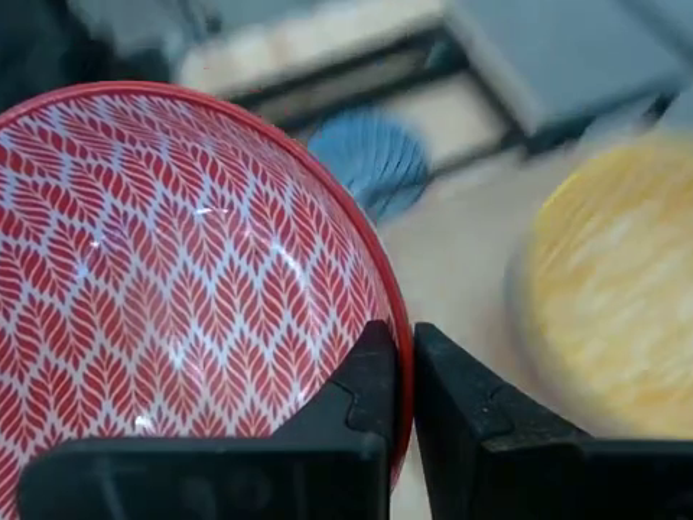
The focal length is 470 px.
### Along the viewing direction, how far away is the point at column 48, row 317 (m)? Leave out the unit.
0.149

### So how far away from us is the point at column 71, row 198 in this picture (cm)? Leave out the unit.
14.3

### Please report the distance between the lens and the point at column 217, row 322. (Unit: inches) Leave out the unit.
5.9

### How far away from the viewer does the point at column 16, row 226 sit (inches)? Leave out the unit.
5.6

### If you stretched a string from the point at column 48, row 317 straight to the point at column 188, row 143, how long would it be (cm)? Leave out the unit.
7.4

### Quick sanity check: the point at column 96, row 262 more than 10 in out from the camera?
no

